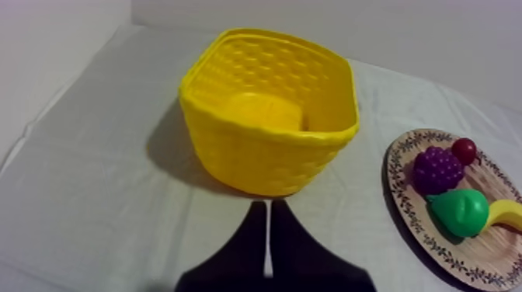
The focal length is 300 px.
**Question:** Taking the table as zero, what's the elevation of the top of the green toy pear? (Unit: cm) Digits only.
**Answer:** 6.5

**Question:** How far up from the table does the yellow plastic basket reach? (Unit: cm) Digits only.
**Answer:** 11.8

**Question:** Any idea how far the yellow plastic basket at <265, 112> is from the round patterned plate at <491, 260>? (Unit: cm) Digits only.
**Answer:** 41.9

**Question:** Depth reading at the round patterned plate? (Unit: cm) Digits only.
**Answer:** 31.7

